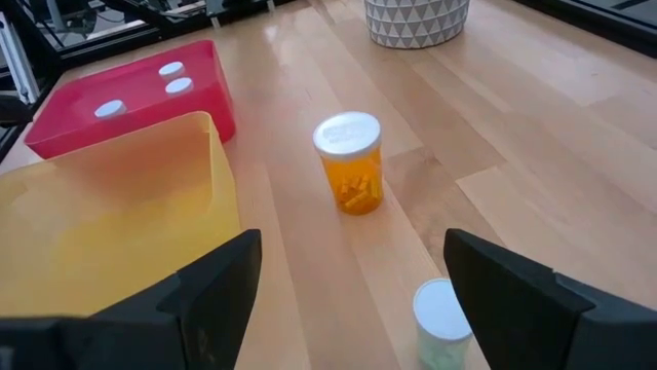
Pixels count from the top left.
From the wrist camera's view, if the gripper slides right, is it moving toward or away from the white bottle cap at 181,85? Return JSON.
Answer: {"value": "away from"}
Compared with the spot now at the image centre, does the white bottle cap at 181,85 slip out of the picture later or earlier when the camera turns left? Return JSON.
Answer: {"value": "later"}
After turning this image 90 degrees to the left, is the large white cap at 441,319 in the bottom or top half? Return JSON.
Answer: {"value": "top"}
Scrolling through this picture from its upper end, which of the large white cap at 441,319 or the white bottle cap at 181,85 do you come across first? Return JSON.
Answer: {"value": "the white bottle cap"}
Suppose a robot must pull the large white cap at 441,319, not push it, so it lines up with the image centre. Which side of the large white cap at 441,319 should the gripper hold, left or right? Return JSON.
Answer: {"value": "left"}
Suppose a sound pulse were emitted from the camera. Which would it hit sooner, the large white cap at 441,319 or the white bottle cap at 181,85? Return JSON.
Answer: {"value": "the large white cap"}
